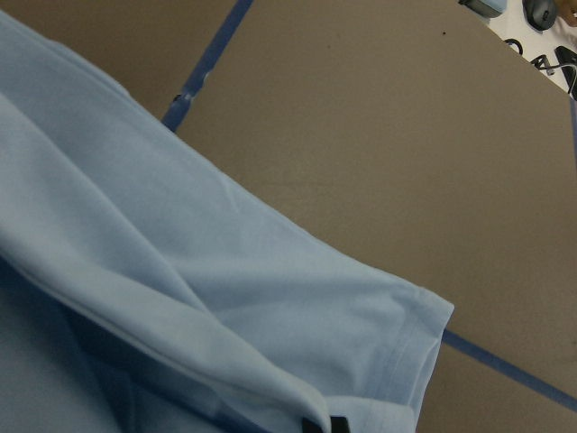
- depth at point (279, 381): 16 centimeters
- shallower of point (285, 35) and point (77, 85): Point (77, 85)
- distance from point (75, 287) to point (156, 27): 18 centimeters
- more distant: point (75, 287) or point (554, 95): Point (554, 95)
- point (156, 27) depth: 27 centimeters
